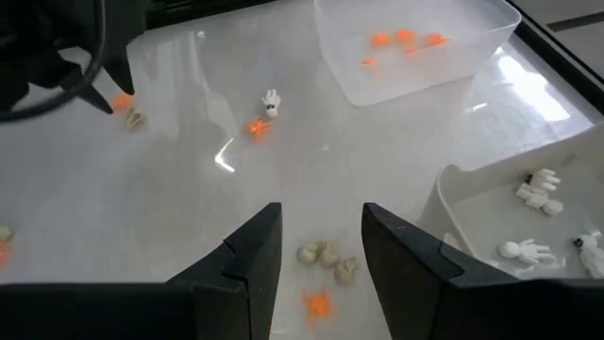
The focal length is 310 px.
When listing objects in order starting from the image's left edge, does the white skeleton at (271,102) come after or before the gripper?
before

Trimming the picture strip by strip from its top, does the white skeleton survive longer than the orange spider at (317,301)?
no

